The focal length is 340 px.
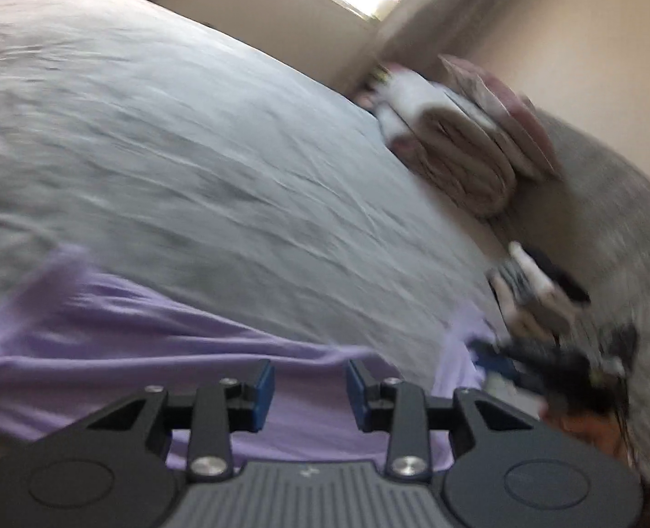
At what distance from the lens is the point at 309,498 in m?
0.050

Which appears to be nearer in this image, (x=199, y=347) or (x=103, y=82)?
(x=199, y=347)

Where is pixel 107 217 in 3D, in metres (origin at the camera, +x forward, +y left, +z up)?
(0.229, 0.170, 0.039)

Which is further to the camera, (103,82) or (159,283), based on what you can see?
(103,82)

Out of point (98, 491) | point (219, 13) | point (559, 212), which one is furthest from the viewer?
point (219, 13)

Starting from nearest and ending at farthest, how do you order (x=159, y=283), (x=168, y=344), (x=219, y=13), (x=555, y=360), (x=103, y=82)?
(x=168, y=344), (x=159, y=283), (x=555, y=360), (x=103, y=82), (x=219, y=13)

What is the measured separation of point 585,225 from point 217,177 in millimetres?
1235

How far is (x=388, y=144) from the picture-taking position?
1127 millimetres

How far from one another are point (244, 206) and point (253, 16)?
7.661 feet

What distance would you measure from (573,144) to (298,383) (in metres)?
1.575

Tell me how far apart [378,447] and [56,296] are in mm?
248

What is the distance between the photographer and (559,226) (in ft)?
3.470

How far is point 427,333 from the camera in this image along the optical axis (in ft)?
1.349

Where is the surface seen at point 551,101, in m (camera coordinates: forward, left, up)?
(1.444, -1.270, 0.926)

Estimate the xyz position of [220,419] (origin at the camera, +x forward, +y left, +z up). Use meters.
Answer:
(0.076, 0.026, -0.039)

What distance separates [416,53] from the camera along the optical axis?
212.8 centimetres

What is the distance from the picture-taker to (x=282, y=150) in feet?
1.753

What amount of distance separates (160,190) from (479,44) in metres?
2.815

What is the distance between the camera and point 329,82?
2.324 m

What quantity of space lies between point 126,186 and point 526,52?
2.531m

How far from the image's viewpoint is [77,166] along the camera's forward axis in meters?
0.241

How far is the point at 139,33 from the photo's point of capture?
0.623m

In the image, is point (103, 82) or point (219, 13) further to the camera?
point (219, 13)
